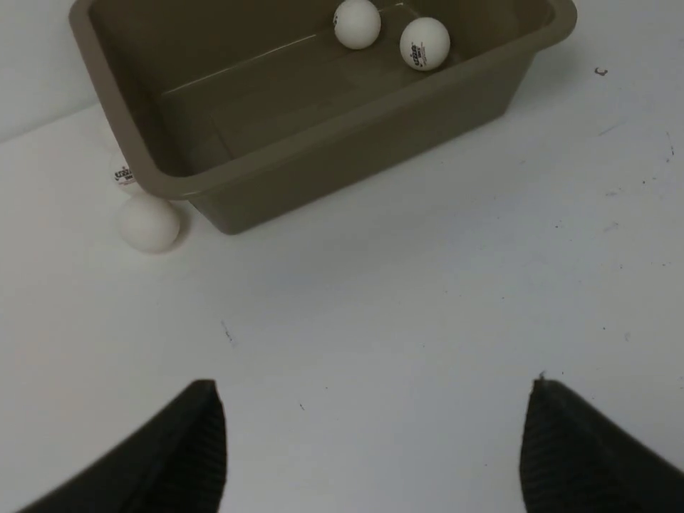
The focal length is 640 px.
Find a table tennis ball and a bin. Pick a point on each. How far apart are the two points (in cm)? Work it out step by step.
Table tennis ball: at (148, 222), depth ≈ 43.9 cm
Bin: at (357, 157), depth ≈ 43.9 cm
Difference across the image ≈ 14.9 cm
Depth difference = 43.9 - 43.9 = 0.0 cm
Total distance = √(difference across the image² + depth difference²) = √(14.9² + 0.0²) = 14.9 cm
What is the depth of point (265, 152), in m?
0.37
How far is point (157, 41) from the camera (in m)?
0.49
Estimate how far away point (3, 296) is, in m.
0.44
